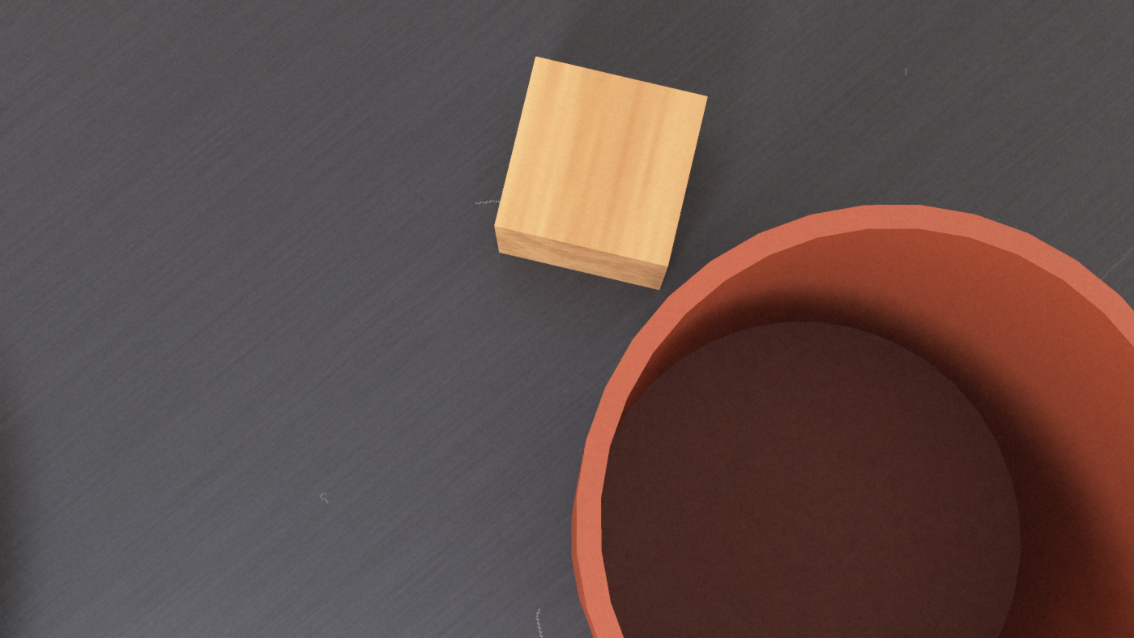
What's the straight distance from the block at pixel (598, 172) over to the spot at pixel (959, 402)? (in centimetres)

About 7.5 centimeters apart.

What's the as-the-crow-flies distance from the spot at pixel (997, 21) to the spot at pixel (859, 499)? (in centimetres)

Roughly 8.8 centimeters.

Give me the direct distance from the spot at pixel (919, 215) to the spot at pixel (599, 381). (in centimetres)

Straight line: 11.1 centimeters.

